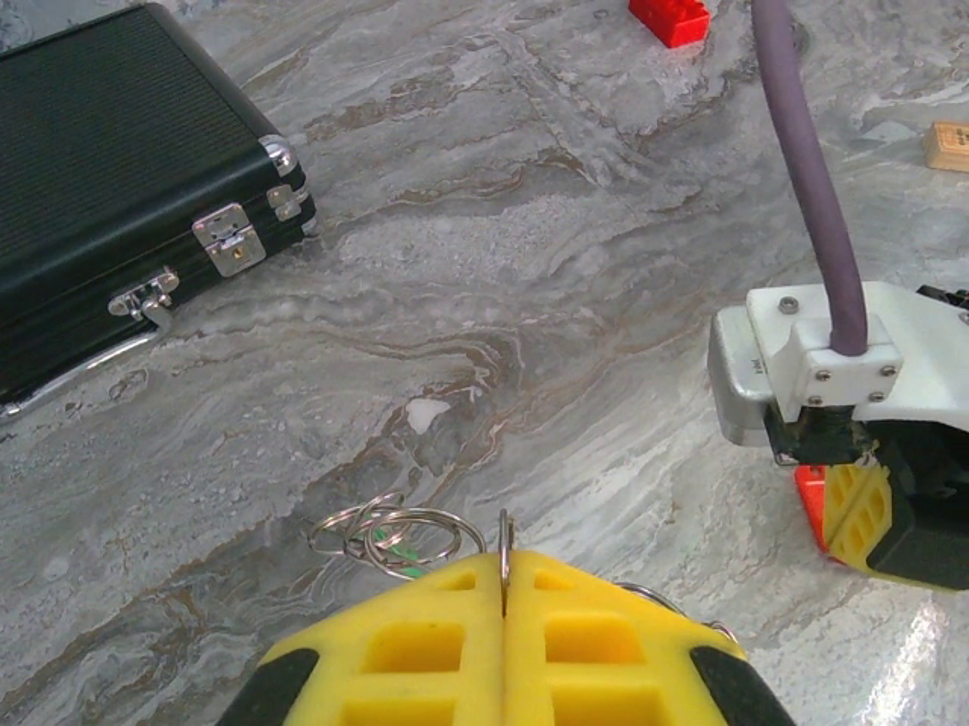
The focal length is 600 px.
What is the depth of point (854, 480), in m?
0.21
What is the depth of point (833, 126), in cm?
39.9
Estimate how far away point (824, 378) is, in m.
0.14
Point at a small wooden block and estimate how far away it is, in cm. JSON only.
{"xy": [944, 142], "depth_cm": 36.9}
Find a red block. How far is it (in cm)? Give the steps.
Location: (677, 21)
Edge pixels: (645, 24), (707, 24)
Size in pixels = 707 - 645 = 62 px
Real size ~ 4.7 cm
Distance = focal length * real size / size in pixels = 600 * 4.7 / 62 = 45.5 cm
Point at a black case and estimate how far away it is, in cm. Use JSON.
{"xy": [149, 185], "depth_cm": 29.2}
